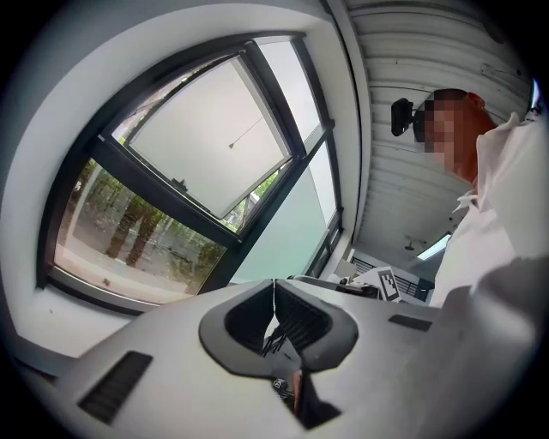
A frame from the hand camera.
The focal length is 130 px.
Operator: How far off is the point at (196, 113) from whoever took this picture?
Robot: 54.5 centimeters
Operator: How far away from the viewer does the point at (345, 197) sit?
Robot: 212.6 centimeters
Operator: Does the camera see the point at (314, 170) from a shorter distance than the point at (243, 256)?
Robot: no
